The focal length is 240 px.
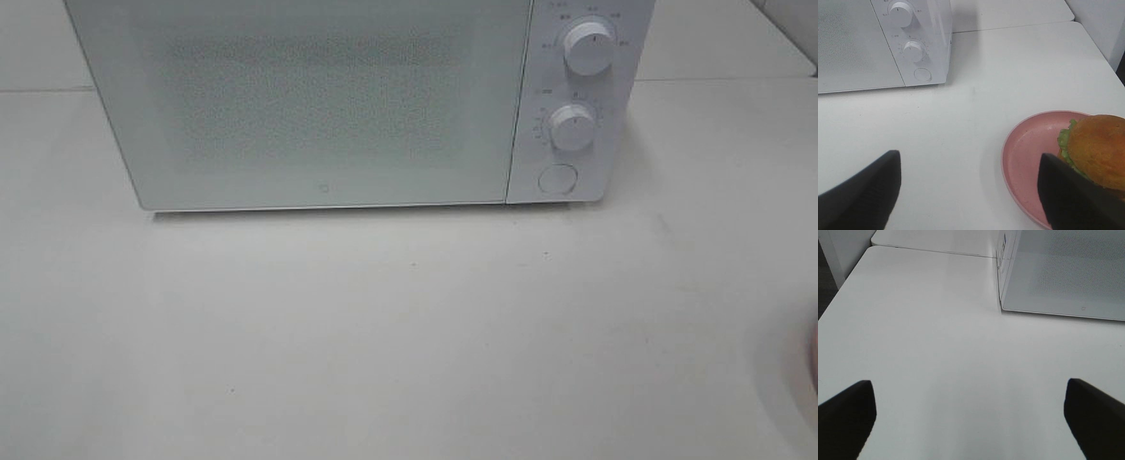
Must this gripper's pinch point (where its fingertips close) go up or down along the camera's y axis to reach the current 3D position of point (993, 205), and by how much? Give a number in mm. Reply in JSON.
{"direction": "down", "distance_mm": 115}

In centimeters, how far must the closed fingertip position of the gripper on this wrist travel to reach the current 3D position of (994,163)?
29.1

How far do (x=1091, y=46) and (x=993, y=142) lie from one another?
36.1 centimetres

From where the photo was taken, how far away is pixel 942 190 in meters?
0.380

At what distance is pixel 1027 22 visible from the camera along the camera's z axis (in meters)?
0.686

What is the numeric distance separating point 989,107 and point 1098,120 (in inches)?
9.11

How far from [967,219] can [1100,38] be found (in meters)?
0.511

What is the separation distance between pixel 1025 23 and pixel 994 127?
0.376m

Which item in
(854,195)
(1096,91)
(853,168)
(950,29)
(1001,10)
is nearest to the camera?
(854,195)

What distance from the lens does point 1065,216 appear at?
0.095m

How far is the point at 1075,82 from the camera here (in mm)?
511

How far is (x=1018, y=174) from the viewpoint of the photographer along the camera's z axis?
15.04 inches

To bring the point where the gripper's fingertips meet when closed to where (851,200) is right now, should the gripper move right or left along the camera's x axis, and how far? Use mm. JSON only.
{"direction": "left", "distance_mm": 36}

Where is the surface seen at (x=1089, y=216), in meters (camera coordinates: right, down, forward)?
(0.038, 0.036, 0.079)

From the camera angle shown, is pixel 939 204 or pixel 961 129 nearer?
pixel 939 204

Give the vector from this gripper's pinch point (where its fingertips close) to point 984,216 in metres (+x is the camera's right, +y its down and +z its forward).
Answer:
(0.018, 0.127, 0.225)

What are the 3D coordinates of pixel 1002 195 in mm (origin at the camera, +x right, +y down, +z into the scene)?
(47, 135, 363)

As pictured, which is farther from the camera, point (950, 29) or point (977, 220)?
point (950, 29)

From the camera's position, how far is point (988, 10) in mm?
759

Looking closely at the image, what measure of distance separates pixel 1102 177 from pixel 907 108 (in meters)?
0.382

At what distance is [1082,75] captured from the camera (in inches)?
20.55

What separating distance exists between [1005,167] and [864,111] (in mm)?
324

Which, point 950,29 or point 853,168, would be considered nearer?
point 853,168

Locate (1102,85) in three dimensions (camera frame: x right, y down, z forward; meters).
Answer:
(0.267, -0.043, 0.497)

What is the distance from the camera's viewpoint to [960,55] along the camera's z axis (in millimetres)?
616

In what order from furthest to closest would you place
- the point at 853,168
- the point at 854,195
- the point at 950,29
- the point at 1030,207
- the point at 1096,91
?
1. the point at 950,29
2. the point at 1096,91
3. the point at 853,168
4. the point at 1030,207
5. the point at 854,195

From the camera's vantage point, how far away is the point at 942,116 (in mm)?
484
